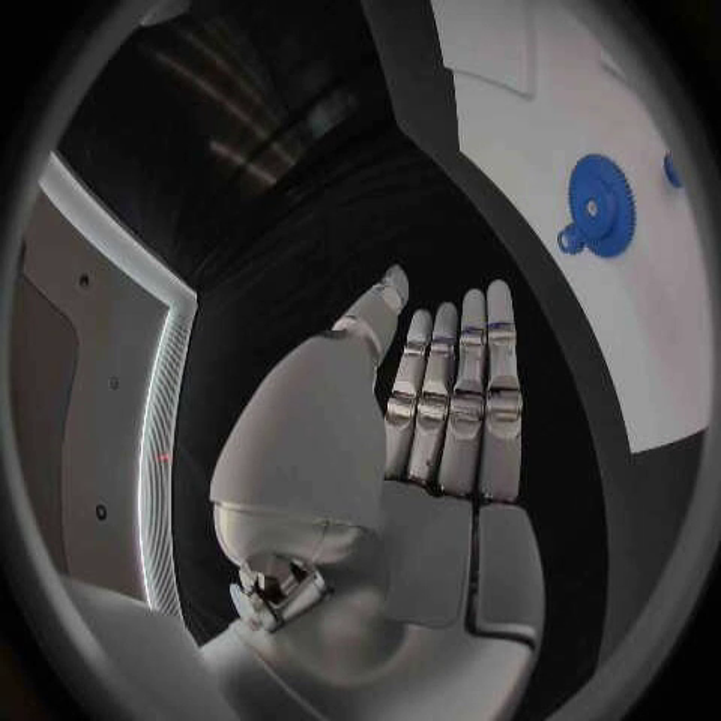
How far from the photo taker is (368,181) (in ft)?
2.995

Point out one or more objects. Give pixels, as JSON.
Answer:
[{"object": "board", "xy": [661, 301]}, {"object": "blue gear", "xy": [601, 205]}]

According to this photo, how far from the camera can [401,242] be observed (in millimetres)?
724

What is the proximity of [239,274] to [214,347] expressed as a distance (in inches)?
16.04

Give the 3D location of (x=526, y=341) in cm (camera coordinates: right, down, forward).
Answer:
(40.4, -3.8, 41.1)

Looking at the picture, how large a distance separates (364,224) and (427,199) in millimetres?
291

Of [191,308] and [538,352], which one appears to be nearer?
[538,352]

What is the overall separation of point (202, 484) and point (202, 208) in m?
1.308

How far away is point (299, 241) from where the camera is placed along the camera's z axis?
3.139 ft

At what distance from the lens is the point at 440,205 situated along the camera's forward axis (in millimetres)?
715

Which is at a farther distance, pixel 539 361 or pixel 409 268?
pixel 409 268

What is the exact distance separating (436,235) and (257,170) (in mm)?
1054

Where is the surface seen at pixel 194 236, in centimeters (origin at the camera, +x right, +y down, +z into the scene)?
(-118.1, -69.4, 102.8)

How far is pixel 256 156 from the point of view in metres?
0.837

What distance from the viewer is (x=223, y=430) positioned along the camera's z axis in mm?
793

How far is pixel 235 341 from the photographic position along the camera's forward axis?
928 millimetres

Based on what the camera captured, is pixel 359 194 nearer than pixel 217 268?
Yes

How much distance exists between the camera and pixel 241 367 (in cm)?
85.6
